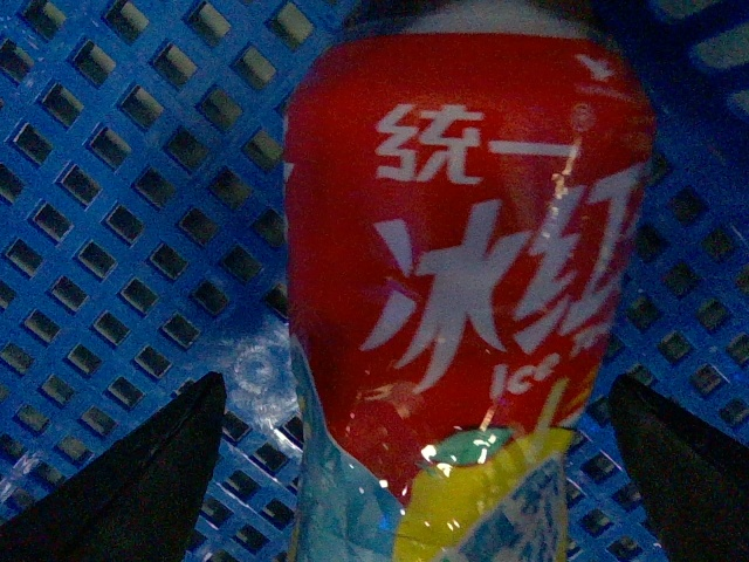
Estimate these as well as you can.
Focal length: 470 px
**Would the blue perforated crate located at (118,177) sit on the right once the photo is rotated through 180 degrees?**
yes

**Which way should a virtual pan shift the view, right or left, so that the blue perforated crate located at (118,177) drifts toward the edge?**
right

